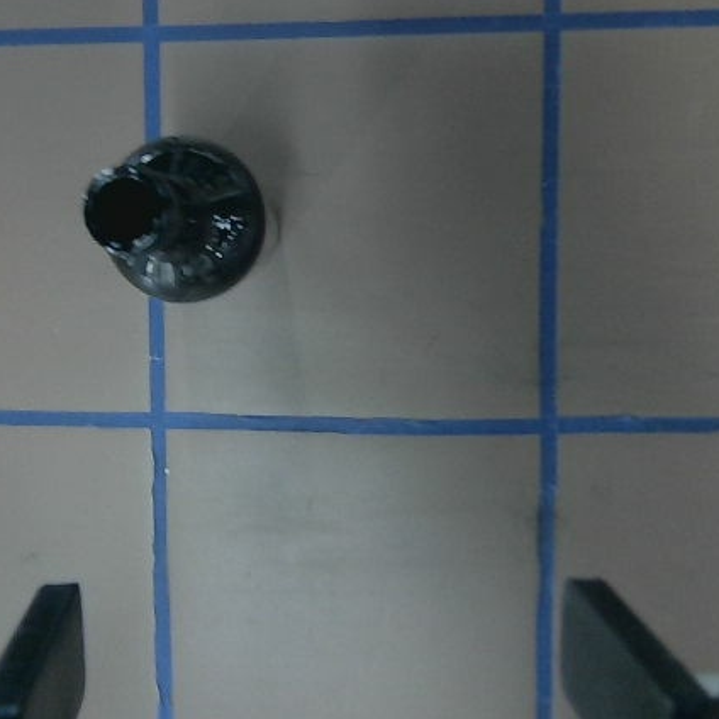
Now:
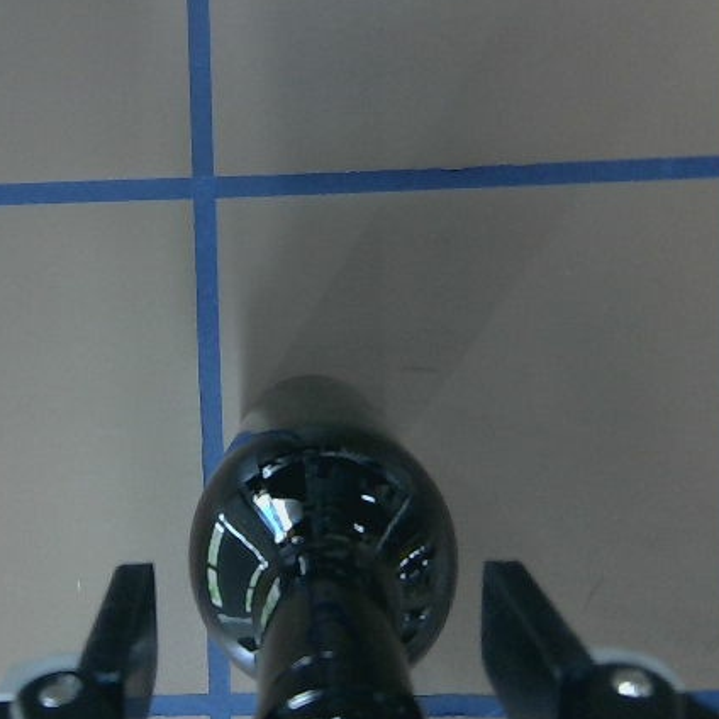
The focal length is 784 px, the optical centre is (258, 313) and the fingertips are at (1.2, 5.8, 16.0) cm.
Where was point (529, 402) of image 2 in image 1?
[388, 199]
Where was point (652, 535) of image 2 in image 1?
[475, 300]
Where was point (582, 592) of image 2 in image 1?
[424, 342]
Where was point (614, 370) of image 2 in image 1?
[451, 175]
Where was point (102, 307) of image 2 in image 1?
[75, 122]
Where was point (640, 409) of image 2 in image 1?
[469, 205]
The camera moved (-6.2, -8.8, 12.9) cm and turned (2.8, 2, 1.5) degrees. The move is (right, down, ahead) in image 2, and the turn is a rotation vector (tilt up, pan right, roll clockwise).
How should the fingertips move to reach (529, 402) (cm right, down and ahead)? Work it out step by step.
Same point in image 1: (388, 199)
Lens distortion: small
Without the rotation = (388, 199) rotated by (-2.8, -2, -1.5) degrees = (357, 235)
Parallax in x = 357 − 529 = -172 px
Pixels from centre = 357 − 258 = 99 px
Depth = (focal length × move right − pixels from centre × move ahead) ÷ parallax = (784 × (-6.2) − 99 × 12.9) ÷ (-172) = (-4860.8 − 1277.1) ÷ (-172) = -6137.9 ÷ (-172) = 35.7 cm
Right of the camera = (x − centre x) × depth ÷ focal length = (529 − 258) × 35.7 ÷ 784 = 12.3 cm
Down from the camera = (y − centre y) × depth ÷ focal length = (402 − 313) × 35.7 ÷ 784 = 4.1 cm
From the fingertips = (right, down, depth) − fingertips = (12.3, 4.1, 35.7) − (1.2, 5.8, 16.0) = (11.1, -1.7, 19.7) cm
Between the fingers? no
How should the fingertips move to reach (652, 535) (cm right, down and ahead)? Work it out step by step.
Same point in image 1: (475, 300)
Lens distortion: small
Without the rotation = (475, 300) rotated by (-2.8, -2, -1.5) degrees = (446, 333)
Parallax in x = 446 − 652 = -206 px
Pixels from centre = 446 − 258 = 188 px
Depth = (focal length × move right − pixels from centre × move ahead) ÷ parallax = (784 × (-6.2) − 188 × 12.9) ÷ (-206) = (-4860.8 − 2425.2) ÷ (-206) = -7286 ÷ (-206) = 35.4 cm
Right of the camera = (x − centre x) × depth ÷ focal length = (652 − 258) × 35.4 ÷ 784 = 17.8 cm
Down from the camera = (y − centre y) × depth ÷ focal length = (535 − 313) × 35.4 ÷ 784 = 10.0 cm
From the fingertips = (right, down, depth) − fingertips = (17.8, 10.0, 35.4) − (1.2, 5.8, 16.0) = (16.6, 4.2, 19.4) cm
Between the fingers? no
